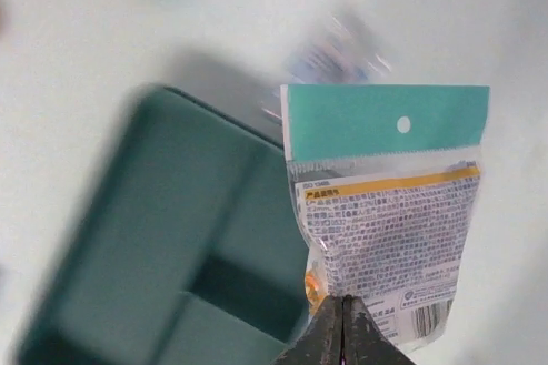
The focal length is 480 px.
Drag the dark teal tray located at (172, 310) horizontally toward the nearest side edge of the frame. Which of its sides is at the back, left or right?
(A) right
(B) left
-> A
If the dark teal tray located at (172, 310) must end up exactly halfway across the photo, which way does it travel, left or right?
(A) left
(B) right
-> B
